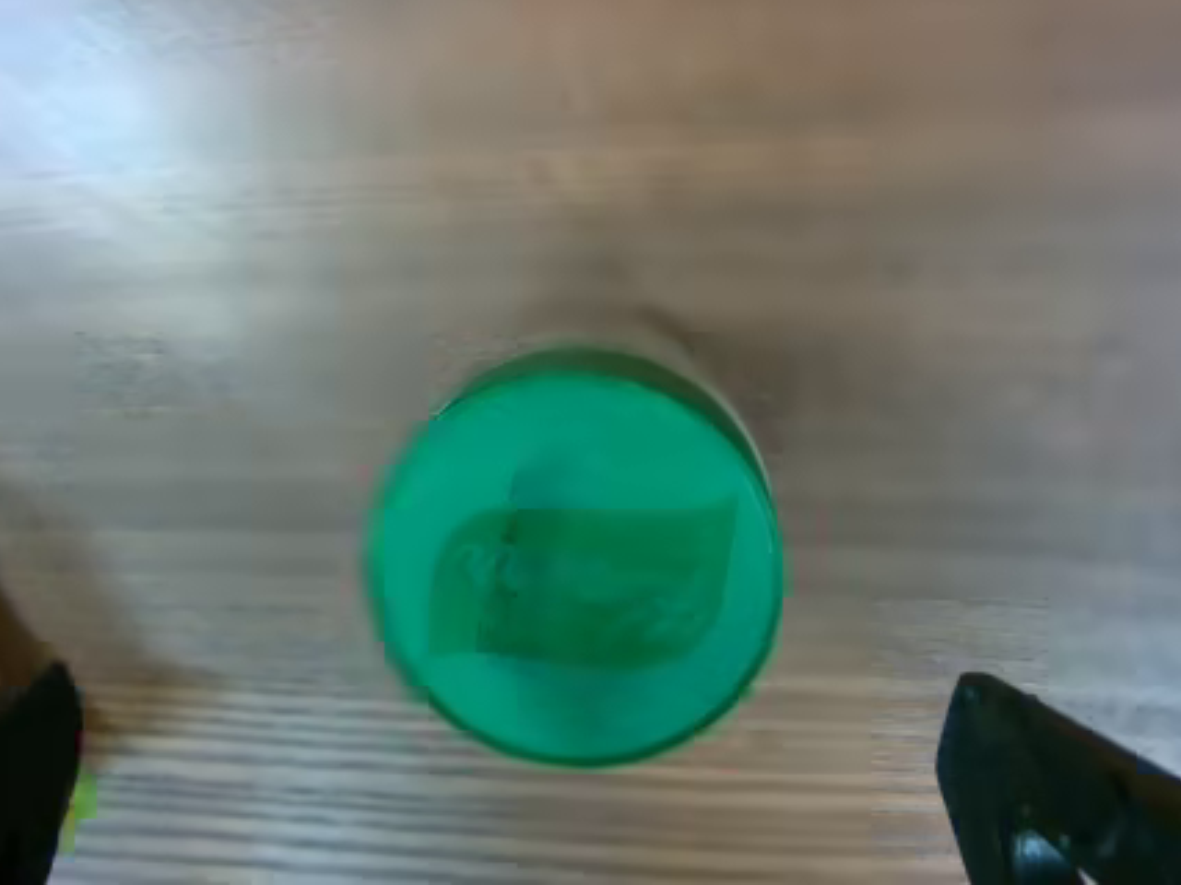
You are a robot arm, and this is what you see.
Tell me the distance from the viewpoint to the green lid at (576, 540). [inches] 5.3 inches.
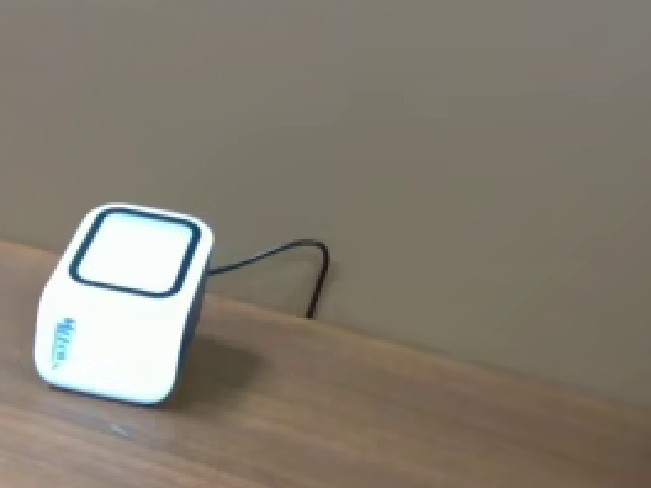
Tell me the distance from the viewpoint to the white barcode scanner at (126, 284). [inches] 19.5 inches.
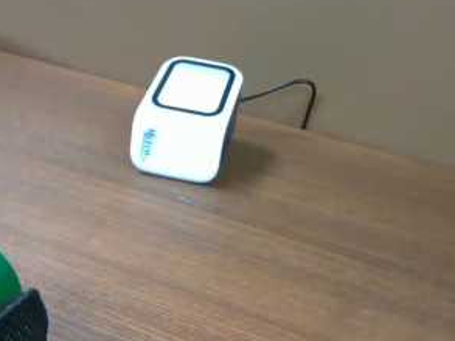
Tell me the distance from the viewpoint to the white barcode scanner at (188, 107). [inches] 19.5 inches.
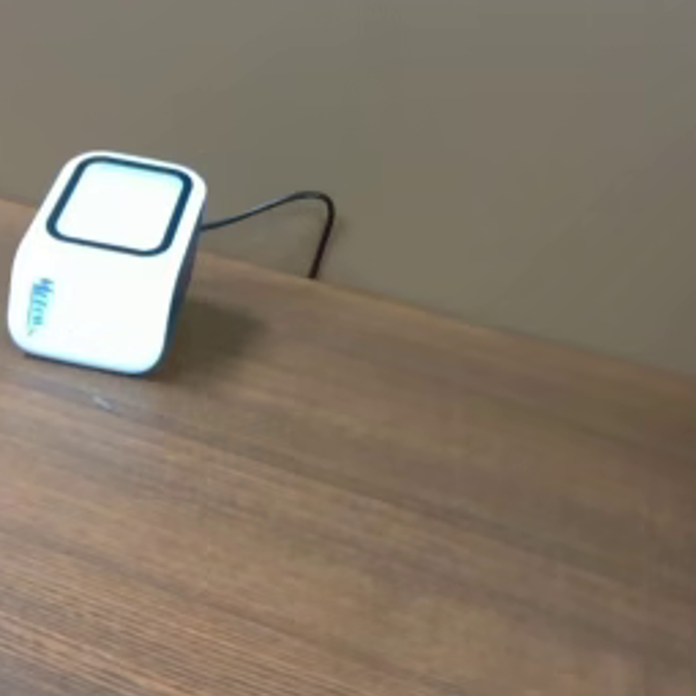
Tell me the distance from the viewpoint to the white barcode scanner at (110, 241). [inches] 19.5 inches.
